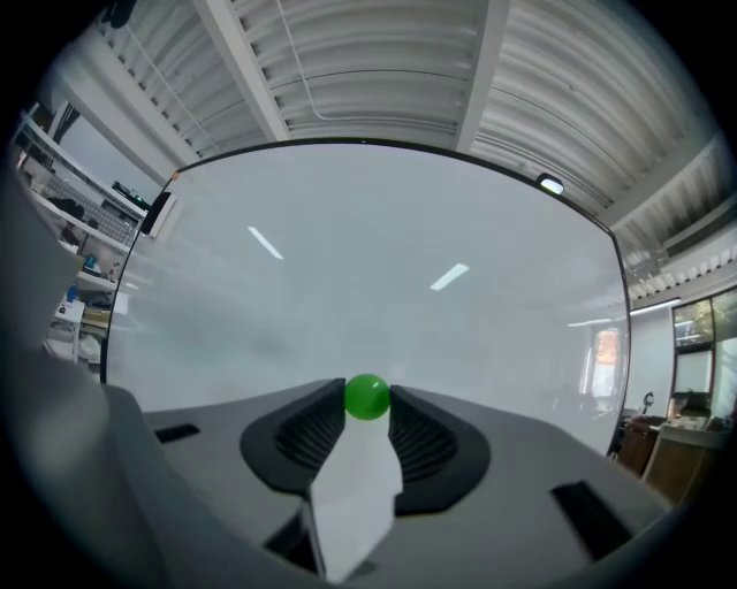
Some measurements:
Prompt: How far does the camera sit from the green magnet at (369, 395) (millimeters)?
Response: 98

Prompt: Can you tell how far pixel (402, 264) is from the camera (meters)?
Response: 0.18

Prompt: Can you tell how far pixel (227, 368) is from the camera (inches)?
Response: 6

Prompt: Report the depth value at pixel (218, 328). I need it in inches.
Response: 7

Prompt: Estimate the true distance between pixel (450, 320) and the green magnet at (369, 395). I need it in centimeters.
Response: 11

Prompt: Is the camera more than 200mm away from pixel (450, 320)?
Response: No.

